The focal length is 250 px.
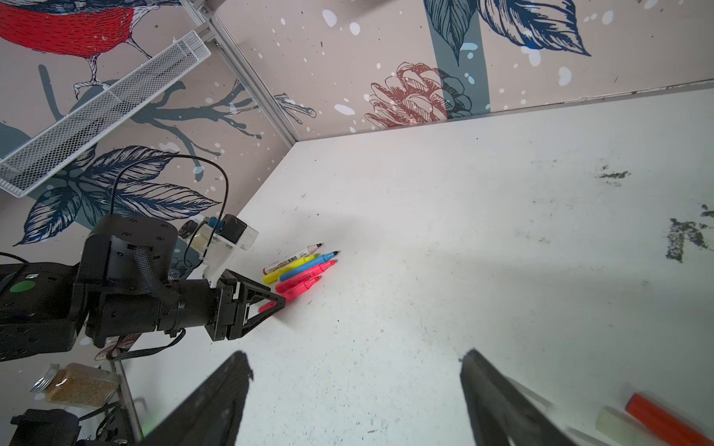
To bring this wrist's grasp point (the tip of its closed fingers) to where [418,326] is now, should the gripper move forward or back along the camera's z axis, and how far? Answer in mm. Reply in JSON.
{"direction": "forward", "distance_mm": 208}

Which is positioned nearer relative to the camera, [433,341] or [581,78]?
[433,341]

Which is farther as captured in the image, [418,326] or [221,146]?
[221,146]

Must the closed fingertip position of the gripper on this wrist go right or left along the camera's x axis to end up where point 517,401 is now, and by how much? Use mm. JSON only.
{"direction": "right", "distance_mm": 45}

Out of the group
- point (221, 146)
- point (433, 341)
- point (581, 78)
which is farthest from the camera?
point (221, 146)

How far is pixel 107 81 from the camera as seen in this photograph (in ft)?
1.827

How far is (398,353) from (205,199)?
68.0 cm

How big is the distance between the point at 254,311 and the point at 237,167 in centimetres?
51.8

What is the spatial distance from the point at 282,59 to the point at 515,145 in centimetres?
60.6

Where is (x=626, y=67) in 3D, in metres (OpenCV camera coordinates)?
(0.393, -0.206, 0.364)

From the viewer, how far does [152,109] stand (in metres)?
0.619

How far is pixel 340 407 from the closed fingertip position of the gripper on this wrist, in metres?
0.250

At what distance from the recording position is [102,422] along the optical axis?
456 millimetres

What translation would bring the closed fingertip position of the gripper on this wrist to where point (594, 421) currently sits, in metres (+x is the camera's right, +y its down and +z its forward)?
(0.188, 0.098, 0.102)

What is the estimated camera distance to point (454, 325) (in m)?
0.285

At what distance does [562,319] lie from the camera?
243 mm

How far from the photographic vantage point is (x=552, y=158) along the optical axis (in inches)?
13.87

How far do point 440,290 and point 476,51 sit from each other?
0.401 meters

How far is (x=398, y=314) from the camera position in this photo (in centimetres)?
32.3

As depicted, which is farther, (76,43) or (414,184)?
(76,43)

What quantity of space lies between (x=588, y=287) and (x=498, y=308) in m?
0.083

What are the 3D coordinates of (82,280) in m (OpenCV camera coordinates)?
(-0.262, 0.055, 0.239)

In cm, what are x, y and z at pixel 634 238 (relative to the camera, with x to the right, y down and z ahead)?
(28.2, 1.8, 25.3)

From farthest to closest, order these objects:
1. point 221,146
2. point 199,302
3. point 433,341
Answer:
point 221,146
point 199,302
point 433,341

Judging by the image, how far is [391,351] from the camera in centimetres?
30.1

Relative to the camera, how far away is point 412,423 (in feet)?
0.819

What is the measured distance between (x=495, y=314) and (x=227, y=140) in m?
0.788
